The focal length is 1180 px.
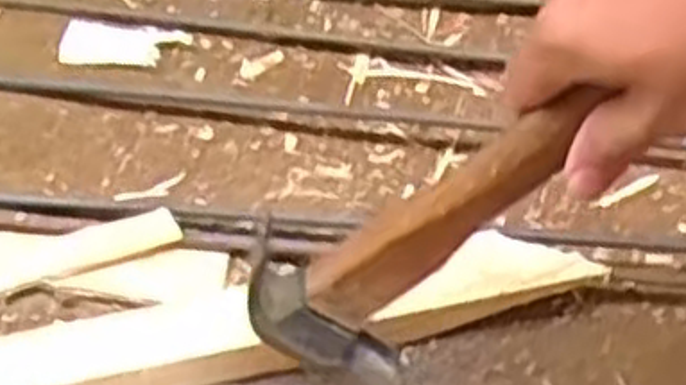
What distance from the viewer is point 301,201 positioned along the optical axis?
62.2 centimetres

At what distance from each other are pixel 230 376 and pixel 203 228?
3.45 inches

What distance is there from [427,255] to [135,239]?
0.614 feet

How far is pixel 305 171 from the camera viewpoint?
63.4 centimetres

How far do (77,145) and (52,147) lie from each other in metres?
0.013

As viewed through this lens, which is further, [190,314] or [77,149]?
[77,149]

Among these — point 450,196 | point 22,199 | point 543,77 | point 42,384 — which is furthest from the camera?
point 22,199

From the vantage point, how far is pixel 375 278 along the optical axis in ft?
1.516

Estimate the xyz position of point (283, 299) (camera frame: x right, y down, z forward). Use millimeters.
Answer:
(-24, 44, 481)

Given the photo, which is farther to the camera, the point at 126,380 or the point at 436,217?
the point at 126,380

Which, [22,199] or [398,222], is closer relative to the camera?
[398,222]

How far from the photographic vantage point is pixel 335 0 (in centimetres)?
68.7

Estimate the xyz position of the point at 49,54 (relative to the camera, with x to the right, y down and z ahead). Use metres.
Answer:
(-0.163, -0.077, 0.670)

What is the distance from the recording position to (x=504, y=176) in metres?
0.423

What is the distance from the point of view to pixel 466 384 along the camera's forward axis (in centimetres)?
54.6

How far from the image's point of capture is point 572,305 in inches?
22.58

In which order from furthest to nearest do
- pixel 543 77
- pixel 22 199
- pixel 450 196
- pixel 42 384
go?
pixel 22 199
pixel 42 384
pixel 450 196
pixel 543 77

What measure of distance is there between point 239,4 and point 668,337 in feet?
1.011

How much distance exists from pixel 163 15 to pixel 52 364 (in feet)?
0.790

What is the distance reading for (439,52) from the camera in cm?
65.5

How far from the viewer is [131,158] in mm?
636

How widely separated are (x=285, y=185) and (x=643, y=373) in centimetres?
21.2

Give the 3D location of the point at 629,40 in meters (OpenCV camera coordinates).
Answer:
(0.084, -0.045, 0.342)
